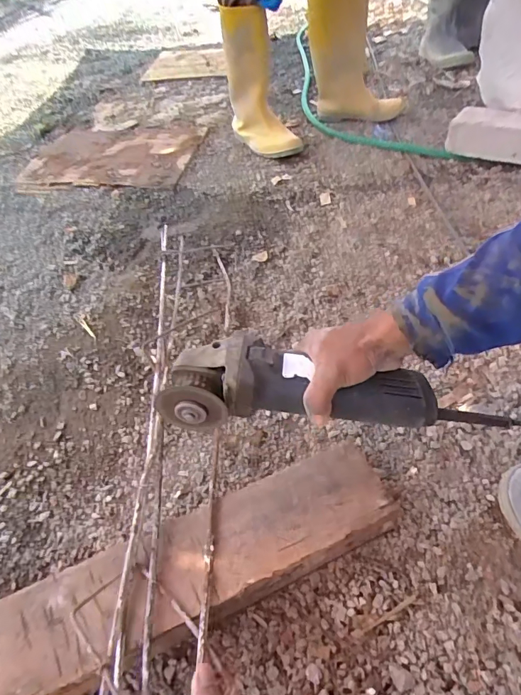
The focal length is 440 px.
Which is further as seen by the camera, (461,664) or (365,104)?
(365,104)

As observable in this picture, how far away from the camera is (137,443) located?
1.924ft

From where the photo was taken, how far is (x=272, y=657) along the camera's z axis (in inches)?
16.34

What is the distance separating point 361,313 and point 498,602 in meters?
0.447

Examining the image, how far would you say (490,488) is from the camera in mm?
521

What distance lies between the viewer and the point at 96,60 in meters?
1.723

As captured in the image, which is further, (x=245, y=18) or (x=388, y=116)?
(x=388, y=116)

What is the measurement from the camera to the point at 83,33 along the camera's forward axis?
1.968 meters

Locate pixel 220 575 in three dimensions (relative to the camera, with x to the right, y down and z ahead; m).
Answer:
(-0.038, 0.216, 0.414)

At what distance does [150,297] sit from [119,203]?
354 mm

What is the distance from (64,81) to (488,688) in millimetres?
2000

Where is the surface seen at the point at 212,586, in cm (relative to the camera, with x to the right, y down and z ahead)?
(-4.5, 22.2, 40.5)

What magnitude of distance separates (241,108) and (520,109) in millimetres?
715

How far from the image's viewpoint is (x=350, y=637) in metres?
0.419

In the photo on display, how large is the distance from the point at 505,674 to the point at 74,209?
3.577 ft

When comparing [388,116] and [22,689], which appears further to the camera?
[388,116]

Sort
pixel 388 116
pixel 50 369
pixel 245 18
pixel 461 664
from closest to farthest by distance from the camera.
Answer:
1. pixel 461 664
2. pixel 50 369
3. pixel 245 18
4. pixel 388 116

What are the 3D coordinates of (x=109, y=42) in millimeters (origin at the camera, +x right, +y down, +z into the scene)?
(-656, -1322, 1892)

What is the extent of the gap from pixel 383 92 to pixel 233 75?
23.12 inches

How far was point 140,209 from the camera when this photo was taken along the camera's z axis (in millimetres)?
1006

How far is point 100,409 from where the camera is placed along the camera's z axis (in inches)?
25.02

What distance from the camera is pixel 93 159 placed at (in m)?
1.148

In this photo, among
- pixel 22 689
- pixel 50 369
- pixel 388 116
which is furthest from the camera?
pixel 388 116
